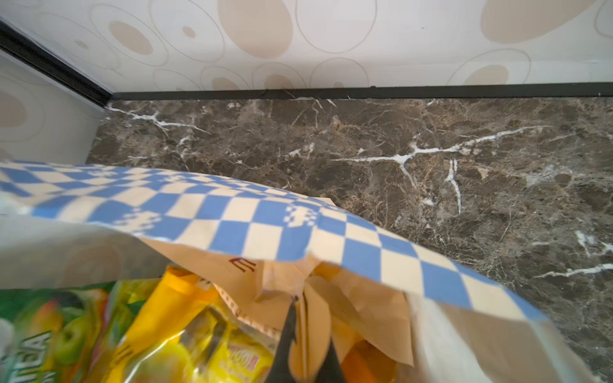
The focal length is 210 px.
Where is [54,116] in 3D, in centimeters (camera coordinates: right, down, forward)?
(-52.0, -14.0, 44.2)

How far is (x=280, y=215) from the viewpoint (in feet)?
0.28

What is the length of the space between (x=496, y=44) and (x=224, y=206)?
391 millimetres

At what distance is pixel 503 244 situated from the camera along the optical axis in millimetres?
262

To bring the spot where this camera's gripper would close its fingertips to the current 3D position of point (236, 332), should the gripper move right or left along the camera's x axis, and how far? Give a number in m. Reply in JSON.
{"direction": "left", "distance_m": 0.037}

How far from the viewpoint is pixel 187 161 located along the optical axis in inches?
15.25

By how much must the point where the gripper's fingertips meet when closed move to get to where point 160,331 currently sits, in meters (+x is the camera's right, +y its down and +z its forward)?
(-0.081, 0.025, 0.026)

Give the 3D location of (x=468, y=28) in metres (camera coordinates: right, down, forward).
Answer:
(0.205, -0.190, 0.270)

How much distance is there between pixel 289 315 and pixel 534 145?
38.0cm

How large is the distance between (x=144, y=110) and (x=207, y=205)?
1.590 ft

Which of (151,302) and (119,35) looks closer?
(151,302)

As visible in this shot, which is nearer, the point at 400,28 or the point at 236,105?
the point at 400,28

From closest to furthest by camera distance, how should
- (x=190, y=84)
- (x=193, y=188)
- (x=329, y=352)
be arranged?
(x=329, y=352) → (x=193, y=188) → (x=190, y=84)

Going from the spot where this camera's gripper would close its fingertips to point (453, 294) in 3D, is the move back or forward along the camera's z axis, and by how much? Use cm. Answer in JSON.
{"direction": "back", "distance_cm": 3.5}

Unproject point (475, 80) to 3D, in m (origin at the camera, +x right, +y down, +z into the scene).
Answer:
(0.261, -0.157, 0.330)

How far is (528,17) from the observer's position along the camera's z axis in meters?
0.25

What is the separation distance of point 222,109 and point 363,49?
0.854ft

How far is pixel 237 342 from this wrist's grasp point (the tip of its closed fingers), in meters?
0.05

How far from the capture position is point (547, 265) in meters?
0.25

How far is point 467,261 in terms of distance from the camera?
0.27 m

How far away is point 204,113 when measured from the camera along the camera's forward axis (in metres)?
0.41

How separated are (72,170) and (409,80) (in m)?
0.41

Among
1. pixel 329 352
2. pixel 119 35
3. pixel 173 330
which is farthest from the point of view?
pixel 119 35

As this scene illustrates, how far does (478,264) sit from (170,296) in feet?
1.06

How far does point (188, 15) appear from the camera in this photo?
0.997 feet

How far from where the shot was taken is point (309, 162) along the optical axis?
1.113 feet

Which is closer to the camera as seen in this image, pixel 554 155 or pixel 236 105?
pixel 554 155
